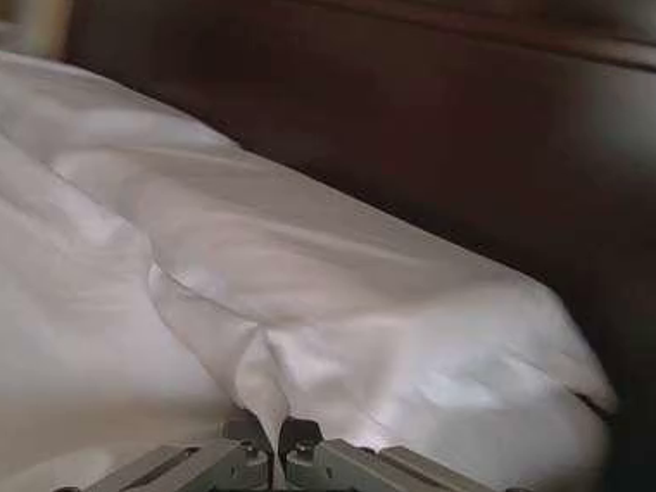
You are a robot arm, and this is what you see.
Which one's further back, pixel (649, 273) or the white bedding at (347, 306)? pixel (649, 273)
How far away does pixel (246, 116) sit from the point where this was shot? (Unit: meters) 1.419m
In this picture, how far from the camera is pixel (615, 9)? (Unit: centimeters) 92.4cm
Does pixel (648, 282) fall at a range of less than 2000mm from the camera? yes
